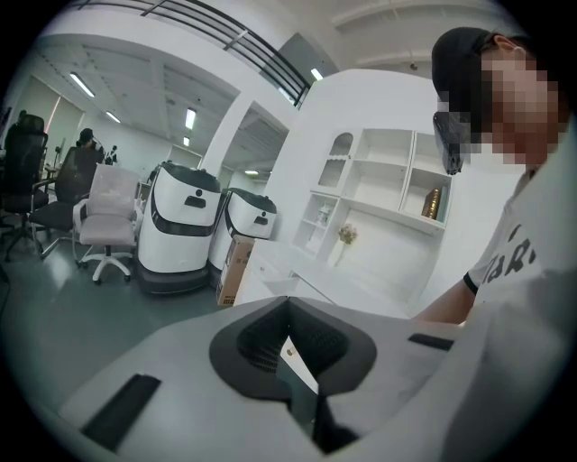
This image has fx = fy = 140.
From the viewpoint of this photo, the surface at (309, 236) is 1.34 metres away.
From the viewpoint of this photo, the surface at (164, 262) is 0.83 metres away.
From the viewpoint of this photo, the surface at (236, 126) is 1.49 metres away.
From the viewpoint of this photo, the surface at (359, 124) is 1.16 metres away.
